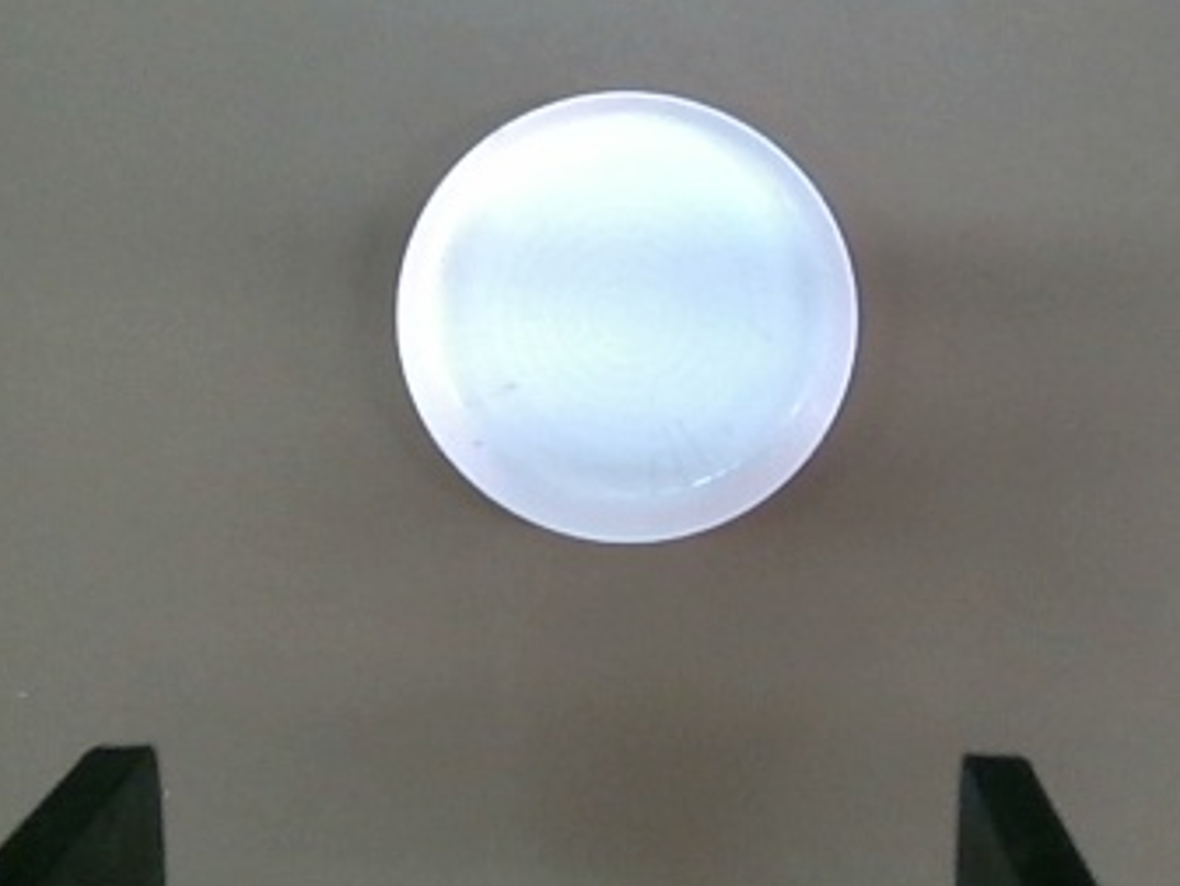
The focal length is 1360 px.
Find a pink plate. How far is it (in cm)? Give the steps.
Pixel: (628, 320)
Edge pixels: (464, 478), (786, 156)
Size in the image = √((786 - 464)² + (478 - 156)²) = 455 px
Physical size ≈ 18.6 cm
Depth = focal length × physical size / size in the image = 1360 × 18.6 / 455 = 55.6 cm
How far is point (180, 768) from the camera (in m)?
0.60
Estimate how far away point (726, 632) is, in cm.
58.3
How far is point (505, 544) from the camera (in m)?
0.58
